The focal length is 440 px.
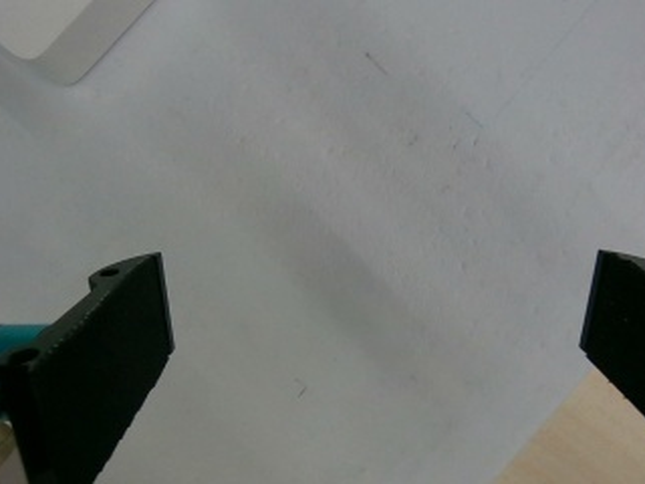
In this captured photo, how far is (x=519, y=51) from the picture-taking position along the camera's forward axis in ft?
0.673

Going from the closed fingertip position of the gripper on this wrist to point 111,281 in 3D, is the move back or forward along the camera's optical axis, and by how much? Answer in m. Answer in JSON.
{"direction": "back", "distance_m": 0.032}

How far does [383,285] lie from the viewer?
204mm

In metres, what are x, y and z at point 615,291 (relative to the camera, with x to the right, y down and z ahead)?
(0.060, 0.010, 0.088)

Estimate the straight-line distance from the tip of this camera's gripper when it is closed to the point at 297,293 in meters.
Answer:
0.095

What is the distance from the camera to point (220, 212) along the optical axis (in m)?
0.200

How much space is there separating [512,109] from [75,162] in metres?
0.203

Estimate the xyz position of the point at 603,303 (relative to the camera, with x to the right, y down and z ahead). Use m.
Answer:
(0.059, 0.013, 0.091)

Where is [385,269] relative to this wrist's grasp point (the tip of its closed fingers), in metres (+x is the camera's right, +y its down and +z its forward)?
(0.019, 0.006, 0.092)

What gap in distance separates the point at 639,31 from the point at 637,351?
0.654 ft

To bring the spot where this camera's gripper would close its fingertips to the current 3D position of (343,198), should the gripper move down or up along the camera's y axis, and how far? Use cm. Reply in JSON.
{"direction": "up", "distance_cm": 2.6}

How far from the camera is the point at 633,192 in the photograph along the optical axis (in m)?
0.210

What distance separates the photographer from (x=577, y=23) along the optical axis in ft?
0.677

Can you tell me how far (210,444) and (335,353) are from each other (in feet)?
0.234

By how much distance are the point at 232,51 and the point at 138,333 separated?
15.5 centimetres

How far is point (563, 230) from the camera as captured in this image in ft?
0.683

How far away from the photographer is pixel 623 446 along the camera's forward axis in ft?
0.717

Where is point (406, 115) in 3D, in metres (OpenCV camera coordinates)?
(0.039, -0.059, 0.203)

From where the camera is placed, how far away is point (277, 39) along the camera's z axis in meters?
0.200

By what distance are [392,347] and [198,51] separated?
0.162m

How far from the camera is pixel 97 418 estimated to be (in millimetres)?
71

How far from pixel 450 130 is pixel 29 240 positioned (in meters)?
0.199
